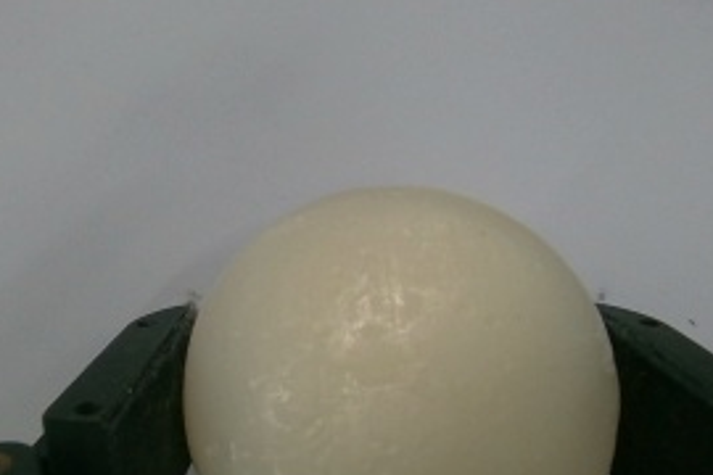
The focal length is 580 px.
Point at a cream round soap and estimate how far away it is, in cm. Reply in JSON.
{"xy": [402, 381], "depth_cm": 7.1}
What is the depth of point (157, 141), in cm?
13.9
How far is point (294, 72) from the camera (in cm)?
14.7
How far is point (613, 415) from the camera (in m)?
0.079
